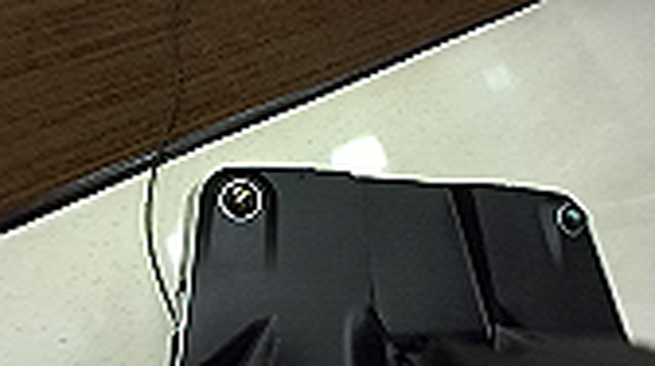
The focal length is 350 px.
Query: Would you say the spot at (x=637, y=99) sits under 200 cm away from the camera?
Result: yes
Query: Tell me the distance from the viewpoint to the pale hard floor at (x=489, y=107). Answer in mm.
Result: roughly 1036 mm
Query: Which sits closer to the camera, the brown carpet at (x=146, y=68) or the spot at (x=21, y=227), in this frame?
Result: the spot at (x=21, y=227)
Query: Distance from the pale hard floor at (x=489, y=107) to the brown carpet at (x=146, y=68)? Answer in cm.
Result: roughly 90.7 cm
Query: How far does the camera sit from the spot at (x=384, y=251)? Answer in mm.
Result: roughly 518 mm
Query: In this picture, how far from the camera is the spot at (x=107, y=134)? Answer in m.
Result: roughly 0.700 m
